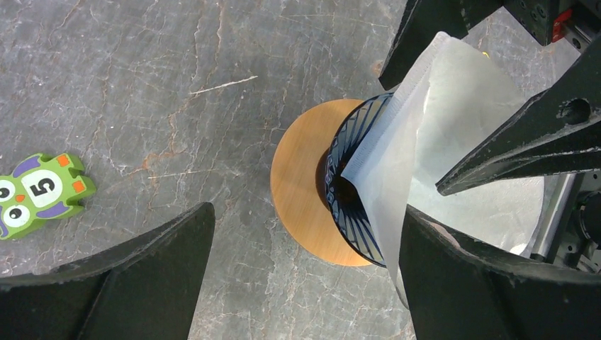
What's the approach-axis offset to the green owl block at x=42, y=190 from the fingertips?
63 millimeters

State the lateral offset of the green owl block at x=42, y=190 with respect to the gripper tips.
left 208 millimeters

